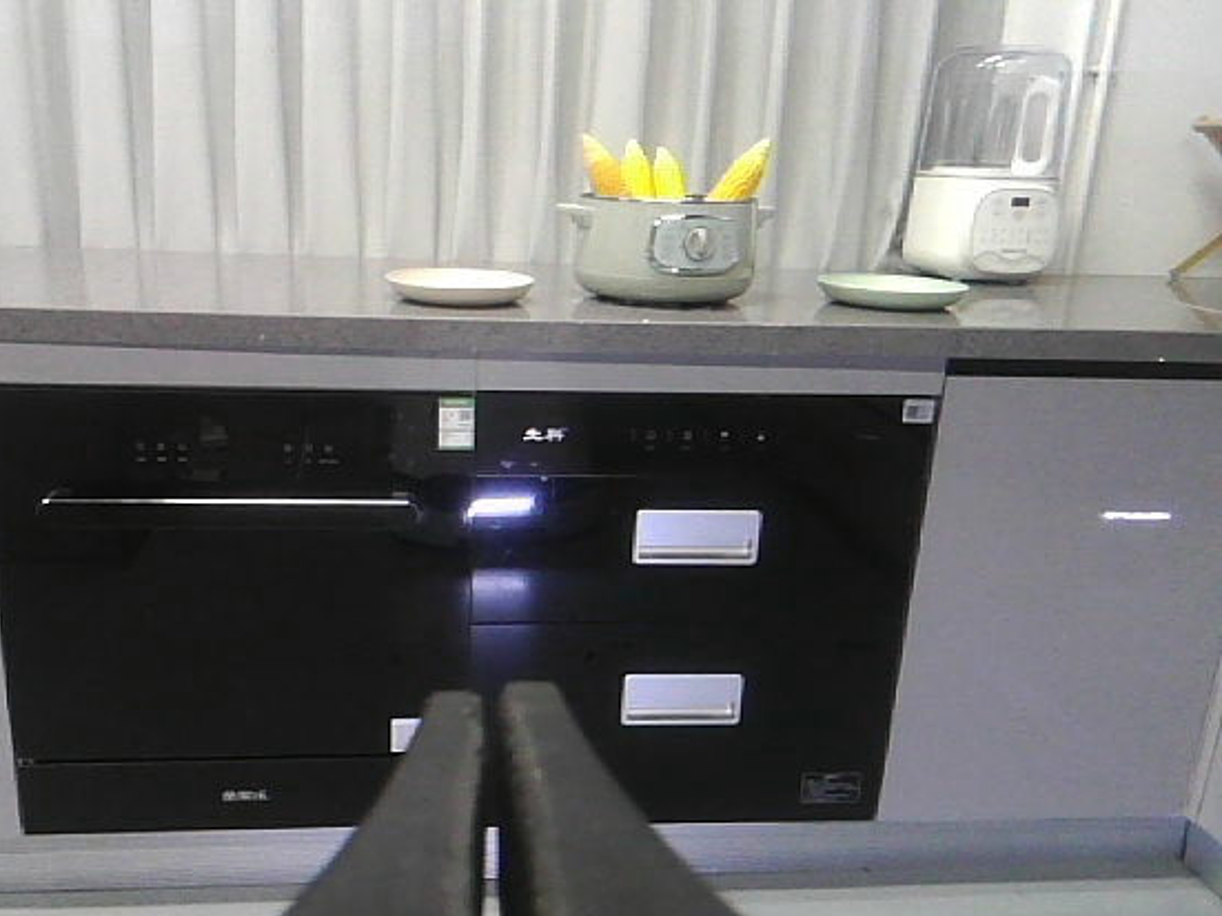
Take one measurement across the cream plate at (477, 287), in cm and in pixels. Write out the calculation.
Physical size ≈ 17.9 cm
Edges: (389, 287), (531, 287)
Apparent size = 531 − 389 = 142 px
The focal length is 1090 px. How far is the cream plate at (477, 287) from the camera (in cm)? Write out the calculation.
Depth = focal length × physical size / apparent size = 1090 × 17.9 / 142 = 137.4 cm
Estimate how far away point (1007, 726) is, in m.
1.536
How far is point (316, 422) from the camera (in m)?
1.321
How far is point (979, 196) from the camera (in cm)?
171.9
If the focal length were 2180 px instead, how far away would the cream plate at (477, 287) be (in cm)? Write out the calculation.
Depth = focal length × physical size / apparent size = 2180 × 17.9 / 142 = 274.8 cm
